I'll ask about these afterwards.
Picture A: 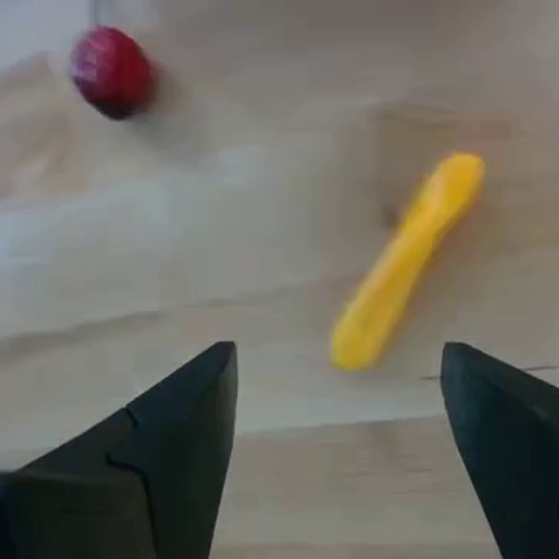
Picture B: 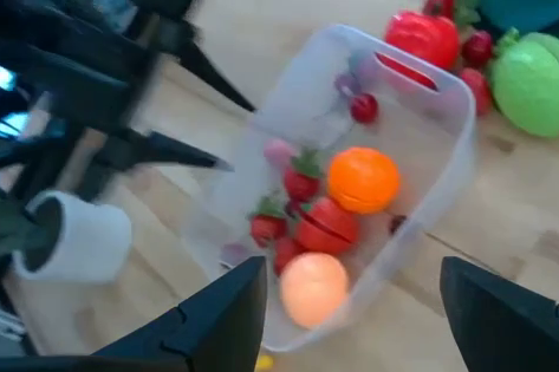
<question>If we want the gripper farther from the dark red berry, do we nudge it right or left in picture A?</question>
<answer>right</answer>
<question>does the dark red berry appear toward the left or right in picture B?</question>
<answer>right</answer>
